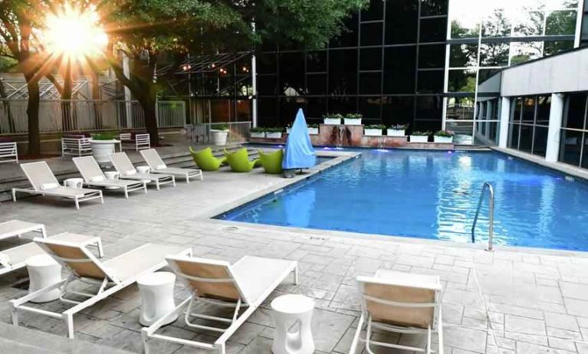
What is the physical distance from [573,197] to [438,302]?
9.60 metres

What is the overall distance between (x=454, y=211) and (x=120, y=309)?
7309 mm

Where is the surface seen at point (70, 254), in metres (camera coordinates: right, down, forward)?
(-2.05, 0.71, 4.04)

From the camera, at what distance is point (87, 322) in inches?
156

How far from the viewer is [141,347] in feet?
11.6

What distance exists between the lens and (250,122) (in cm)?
2483

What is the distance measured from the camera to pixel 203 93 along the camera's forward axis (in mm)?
26359

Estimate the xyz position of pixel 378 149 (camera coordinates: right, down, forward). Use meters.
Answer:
(4.11, -1.33, 21.48)

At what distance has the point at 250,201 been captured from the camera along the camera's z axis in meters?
9.50

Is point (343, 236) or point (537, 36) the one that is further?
point (537, 36)

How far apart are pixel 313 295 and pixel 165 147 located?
46.3 ft

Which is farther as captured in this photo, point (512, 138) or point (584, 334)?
point (512, 138)

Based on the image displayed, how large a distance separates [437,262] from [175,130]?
73.1 feet

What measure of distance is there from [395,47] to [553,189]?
1359 cm

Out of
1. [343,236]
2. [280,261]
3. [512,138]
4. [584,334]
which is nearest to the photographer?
[584,334]

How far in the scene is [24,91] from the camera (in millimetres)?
21172

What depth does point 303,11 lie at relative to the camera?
1405cm

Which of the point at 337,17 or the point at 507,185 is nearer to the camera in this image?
the point at 507,185

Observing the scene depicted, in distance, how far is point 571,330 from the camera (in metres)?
3.75

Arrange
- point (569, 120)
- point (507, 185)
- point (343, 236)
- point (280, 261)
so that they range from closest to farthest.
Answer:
point (280, 261) < point (343, 236) < point (507, 185) < point (569, 120)

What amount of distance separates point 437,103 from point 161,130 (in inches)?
596

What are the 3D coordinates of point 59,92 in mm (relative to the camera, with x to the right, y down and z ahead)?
(-11138, -4022, 20938)

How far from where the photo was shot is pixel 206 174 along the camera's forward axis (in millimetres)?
13250
